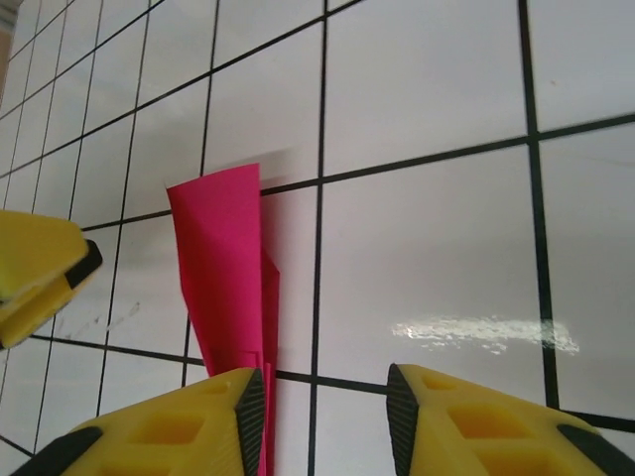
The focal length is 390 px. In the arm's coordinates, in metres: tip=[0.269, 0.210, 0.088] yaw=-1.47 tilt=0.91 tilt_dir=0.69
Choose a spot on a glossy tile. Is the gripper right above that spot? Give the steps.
Glossy tile: at (395, 108)
Where the gripper would land: (442, 368)
Gap right in the picture ≈ -0.010 m
Gap up in the picture ≈ 0.119 m
Picture right, in the arm's axes = (cos(yaw), sin(yaw)) = (cos(-1.47), sin(-1.47)) = (0.101, -0.995)
Picture up, in the arm's axes = (-sin(yaw), cos(yaw)) = (0.995, 0.101)
Move = gap right × picture right + gap up × picture up = -0.010 × (0.101, -0.995) + 0.119 × (0.995, 0.101) = (0.117, 0.022) m
Goal = tip + move = (0.269, 0.210) + (0.117, 0.022) = (0.386, 0.232) m
Length of the move = √(0.117² + 0.022²) = 0.119 m
Lined up (within 0.02 m)? 0.119 ≥ 0.02, so no
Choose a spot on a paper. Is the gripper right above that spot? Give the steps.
Paper: at (230, 280)
Where the gripper would land: (442, 368)
Gap right in the picture ≈ -0.107 m
Gap up in the picture ≈ 0.044 m
Picture right, in the arm's axes = (cos(yaw), sin(yaw)) = (cos(-1.47), sin(-1.47)) = (0.101, -0.995)
Picture up, in the arm's axes = (-sin(yaw), cos(yaw)) = (0.995, 0.101)
Move = gap right × picture right + gap up × picture up = -0.107 × (0.101, -0.995) + 0.044 × (0.995, 0.101) = (0.033, 0.111) m
Goal = tip + move = (0.269, 0.210) + (0.033, 0.111) = (0.302, 0.321) m
Length of the move = √(0.033² + 0.111²) = 0.116 m
Lined up (within 0.02 m)? 0.116 ≥ 0.02, so no
